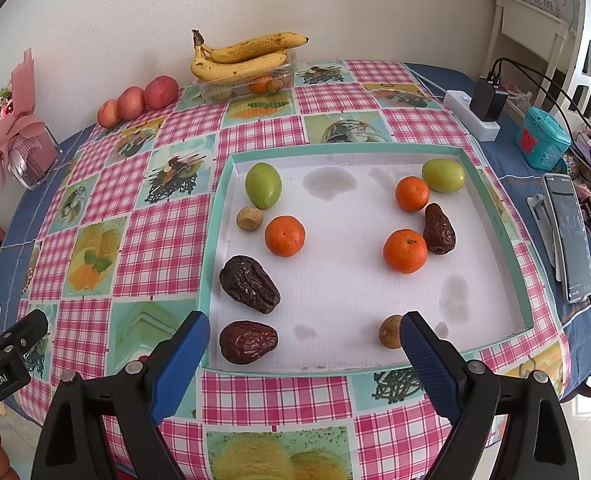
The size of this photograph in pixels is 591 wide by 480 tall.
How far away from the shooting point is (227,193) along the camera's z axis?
27.5 cm

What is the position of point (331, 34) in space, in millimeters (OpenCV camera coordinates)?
(74, -450, 424)

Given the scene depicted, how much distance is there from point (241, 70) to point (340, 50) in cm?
25.7

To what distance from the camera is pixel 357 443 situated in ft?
0.480

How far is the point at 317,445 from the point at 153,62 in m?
0.726

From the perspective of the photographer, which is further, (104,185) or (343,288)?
(104,185)

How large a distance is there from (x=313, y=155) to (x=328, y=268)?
0.449 feet

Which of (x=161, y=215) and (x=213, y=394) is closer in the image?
(x=213, y=394)

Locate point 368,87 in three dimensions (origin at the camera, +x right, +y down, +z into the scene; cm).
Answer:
(13.4, -28.4, 40.2)

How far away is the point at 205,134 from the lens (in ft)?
1.172

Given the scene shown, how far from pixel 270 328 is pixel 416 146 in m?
0.256

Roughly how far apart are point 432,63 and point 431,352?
68.5cm

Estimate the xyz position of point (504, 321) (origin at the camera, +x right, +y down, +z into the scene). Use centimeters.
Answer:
(20.3, 7.9, 17.9)

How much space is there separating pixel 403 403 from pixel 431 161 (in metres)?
0.244

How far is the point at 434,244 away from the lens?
20.9cm

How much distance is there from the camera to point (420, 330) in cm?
8.7

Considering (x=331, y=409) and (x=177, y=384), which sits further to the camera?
(x=331, y=409)

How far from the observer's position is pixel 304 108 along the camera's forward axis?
14.18 inches

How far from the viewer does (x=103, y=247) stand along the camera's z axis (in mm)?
277

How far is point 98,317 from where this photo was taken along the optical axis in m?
0.225

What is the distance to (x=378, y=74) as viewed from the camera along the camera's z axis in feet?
1.412

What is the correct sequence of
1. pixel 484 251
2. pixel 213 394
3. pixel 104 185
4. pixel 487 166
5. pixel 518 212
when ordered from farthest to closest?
1. pixel 104 185
2. pixel 487 166
3. pixel 518 212
4. pixel 484 251
5. pixel 213 394

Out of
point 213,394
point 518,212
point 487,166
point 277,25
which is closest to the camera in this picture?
point 213,394
